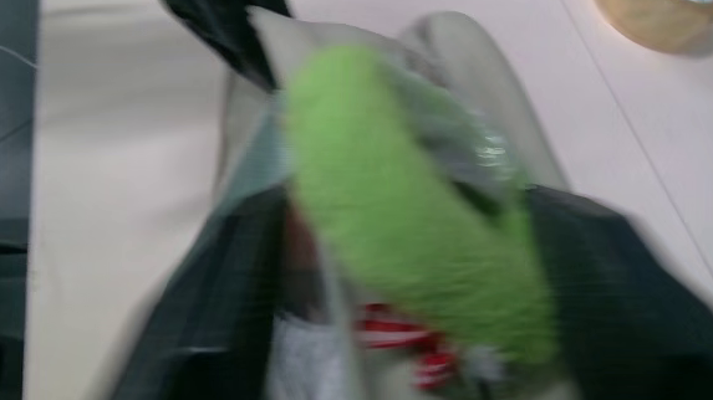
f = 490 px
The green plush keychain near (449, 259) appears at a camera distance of 3.2 inches.
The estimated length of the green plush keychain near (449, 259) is 2.7 inches.
